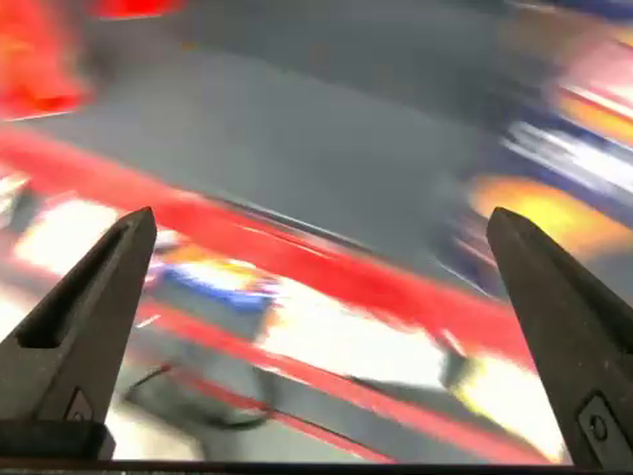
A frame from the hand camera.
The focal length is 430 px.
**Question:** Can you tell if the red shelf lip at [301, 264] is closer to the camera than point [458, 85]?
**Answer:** Yes

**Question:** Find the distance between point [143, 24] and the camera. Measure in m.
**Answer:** Around 0.383 metres

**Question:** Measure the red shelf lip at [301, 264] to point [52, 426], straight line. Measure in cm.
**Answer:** Around 24.3 centimetres

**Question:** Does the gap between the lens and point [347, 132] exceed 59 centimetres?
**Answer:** No

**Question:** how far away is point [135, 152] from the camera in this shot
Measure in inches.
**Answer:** Around 12.4 inches

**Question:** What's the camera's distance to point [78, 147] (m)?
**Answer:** Around 0.314 metres

